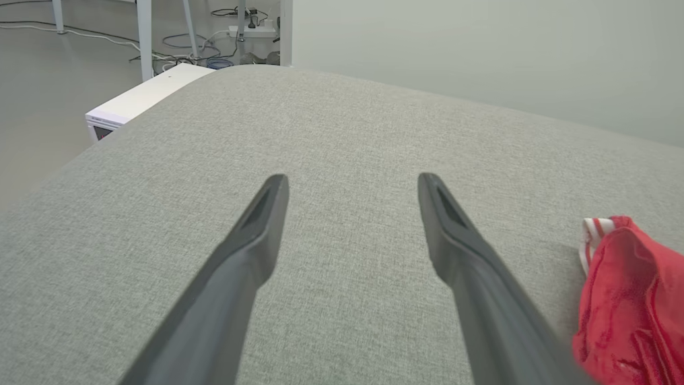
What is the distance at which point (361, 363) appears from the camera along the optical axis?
19.6 cm

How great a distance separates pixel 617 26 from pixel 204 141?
2.299 feet

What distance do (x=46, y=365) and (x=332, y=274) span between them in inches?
6.56

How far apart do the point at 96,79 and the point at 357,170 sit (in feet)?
4.76

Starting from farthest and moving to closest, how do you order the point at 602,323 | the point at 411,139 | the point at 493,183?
the point at 411,139 > the point at 493,183 > the point at 602,323

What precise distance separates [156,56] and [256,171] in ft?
4.65

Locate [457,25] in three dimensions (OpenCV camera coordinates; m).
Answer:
(0.228, -0.328, 0.616)

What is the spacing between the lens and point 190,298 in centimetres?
6.6

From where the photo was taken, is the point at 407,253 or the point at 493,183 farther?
the point at 493,183

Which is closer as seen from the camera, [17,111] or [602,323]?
[602,323]

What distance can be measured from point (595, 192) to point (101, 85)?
1.54 m

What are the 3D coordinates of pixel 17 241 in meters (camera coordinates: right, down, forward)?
(-0.236, 0.036, 0.231)

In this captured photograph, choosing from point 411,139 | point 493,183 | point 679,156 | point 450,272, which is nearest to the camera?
point 450,272

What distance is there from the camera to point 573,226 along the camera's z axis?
0.902 feet

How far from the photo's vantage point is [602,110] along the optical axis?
0.63 meters

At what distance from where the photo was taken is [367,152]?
0.33m

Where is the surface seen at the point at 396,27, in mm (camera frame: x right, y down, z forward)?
(114, -343, 654)

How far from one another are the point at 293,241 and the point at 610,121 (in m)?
0.72

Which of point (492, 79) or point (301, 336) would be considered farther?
point (492, 79)

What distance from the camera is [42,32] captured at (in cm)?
157.1

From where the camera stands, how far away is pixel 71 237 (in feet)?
0.76

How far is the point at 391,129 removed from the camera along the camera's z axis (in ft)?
1.19

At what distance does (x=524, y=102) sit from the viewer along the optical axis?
670 millimetres
